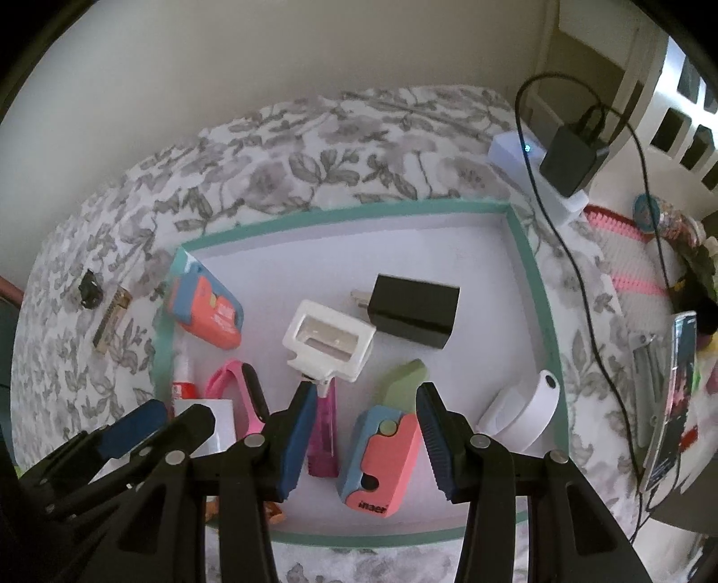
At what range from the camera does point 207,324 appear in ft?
0.501

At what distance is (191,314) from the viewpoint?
13.7cm

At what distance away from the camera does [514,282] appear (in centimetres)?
19.6

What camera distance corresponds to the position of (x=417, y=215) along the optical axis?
0.204 metres

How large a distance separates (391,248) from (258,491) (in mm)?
190

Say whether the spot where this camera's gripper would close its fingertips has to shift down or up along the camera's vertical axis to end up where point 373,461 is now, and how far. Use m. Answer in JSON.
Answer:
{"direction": "down", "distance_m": 0.049}

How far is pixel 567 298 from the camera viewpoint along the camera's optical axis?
7.45 inches

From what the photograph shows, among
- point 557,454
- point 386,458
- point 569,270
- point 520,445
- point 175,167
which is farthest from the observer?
point 175,167

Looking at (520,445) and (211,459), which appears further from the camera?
(520,445)

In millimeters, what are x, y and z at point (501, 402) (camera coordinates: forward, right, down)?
(164, 92, 58)

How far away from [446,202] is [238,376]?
19.7cm

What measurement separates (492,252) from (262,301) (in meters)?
0.191

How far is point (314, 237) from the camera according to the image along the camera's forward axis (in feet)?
0.726

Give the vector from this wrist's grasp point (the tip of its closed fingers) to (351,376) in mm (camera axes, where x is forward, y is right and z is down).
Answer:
(28, -9, -2)

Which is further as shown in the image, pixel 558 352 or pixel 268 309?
pixel 268 309

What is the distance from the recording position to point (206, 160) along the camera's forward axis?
0.291 meters

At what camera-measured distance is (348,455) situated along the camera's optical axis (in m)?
0.157

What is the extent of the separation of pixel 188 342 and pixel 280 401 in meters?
0.102

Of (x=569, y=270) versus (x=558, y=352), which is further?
(x=569, y=270)

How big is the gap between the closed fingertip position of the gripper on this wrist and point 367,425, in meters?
0.039

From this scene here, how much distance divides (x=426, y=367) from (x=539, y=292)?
9.9 centimetres

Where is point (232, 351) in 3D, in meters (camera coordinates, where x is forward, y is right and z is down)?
(0.199, -0.103, 0.028)

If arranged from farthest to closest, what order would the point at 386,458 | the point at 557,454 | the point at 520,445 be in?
1. the point at 386,458
2. the point at 520,445
3. the point at 557,454

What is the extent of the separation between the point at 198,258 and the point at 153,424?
0.557 feet

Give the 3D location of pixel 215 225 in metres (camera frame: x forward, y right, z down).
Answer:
(0.241, -0.151, -0.093)

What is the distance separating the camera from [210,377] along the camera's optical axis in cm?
19.3

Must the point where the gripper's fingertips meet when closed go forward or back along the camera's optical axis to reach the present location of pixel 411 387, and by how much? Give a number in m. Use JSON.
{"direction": "forward", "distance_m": 0.035}
